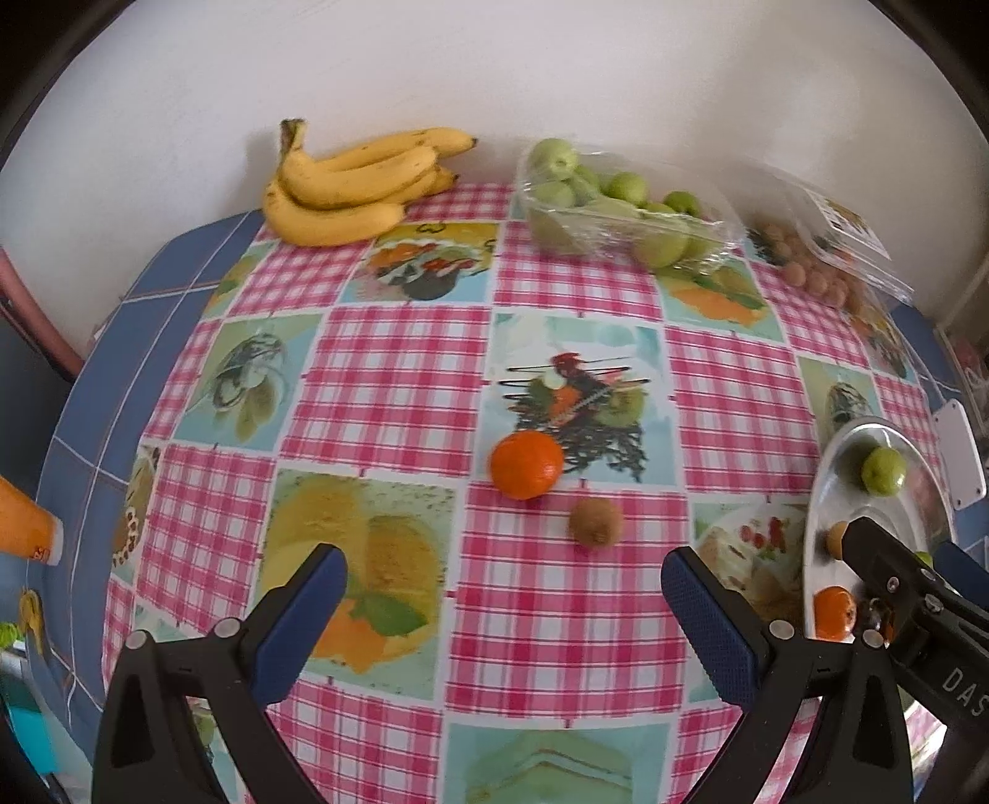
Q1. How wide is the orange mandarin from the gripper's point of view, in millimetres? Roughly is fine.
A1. 36 millimetres.

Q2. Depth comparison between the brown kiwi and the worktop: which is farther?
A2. The worktop.

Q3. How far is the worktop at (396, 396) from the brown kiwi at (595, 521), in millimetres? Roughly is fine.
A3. 138 millimetres.

